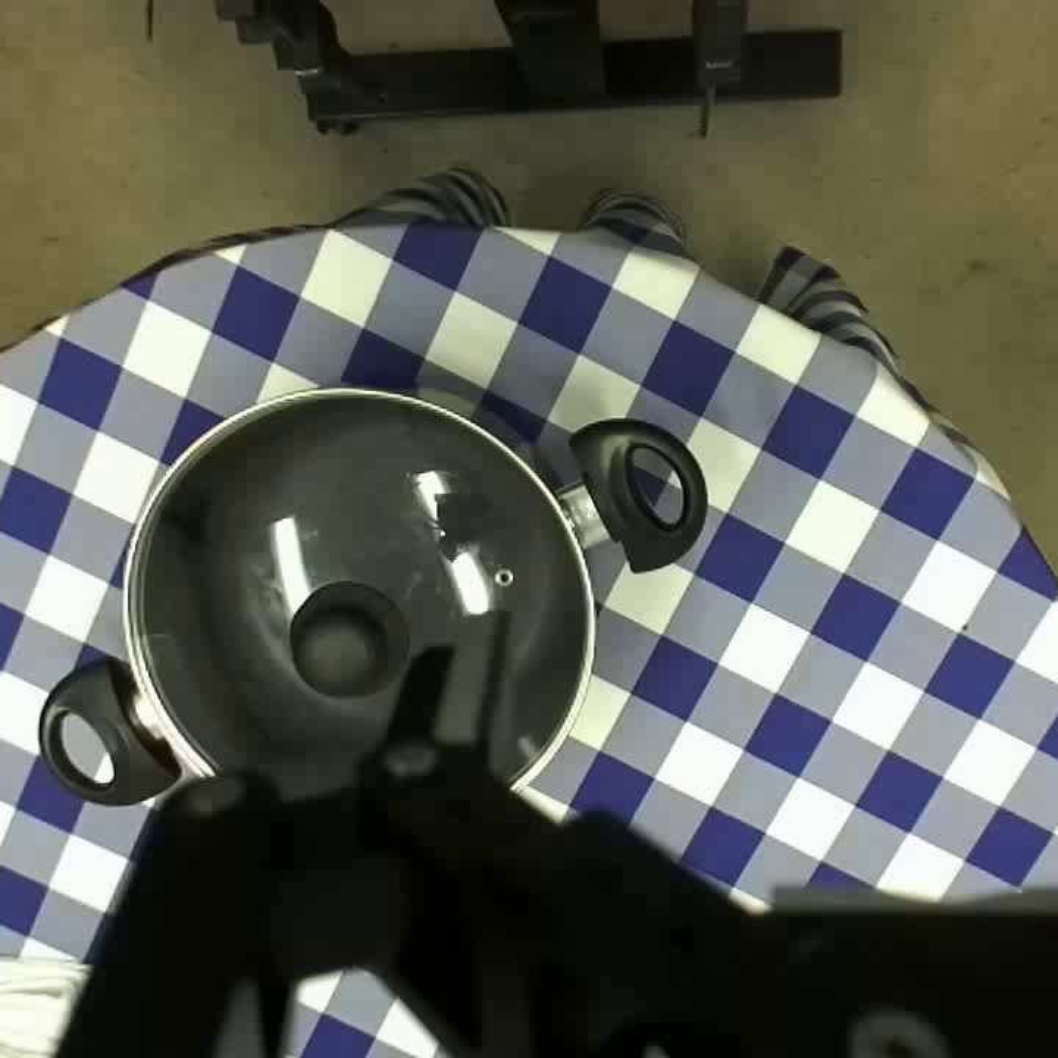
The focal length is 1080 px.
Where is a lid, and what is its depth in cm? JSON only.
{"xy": [354, 523], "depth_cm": 64.2}
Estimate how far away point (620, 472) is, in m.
0.535
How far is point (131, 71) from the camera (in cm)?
132.4
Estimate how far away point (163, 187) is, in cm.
135.6
